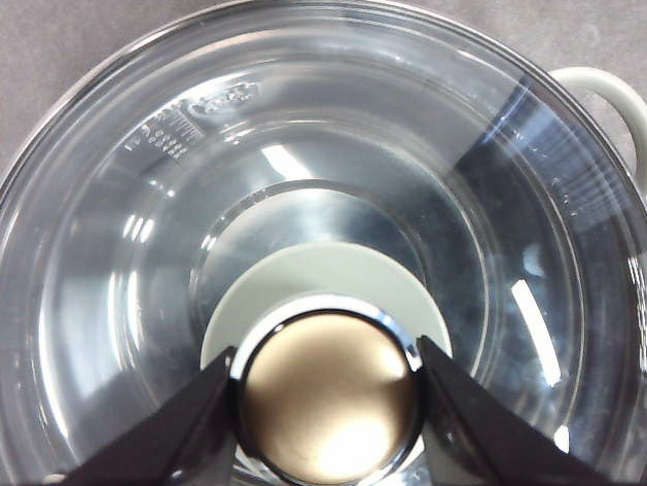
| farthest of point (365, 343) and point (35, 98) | point (35, 98) |
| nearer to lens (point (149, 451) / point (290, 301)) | point (149, 451) |
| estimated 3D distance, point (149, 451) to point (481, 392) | 0.064 m |
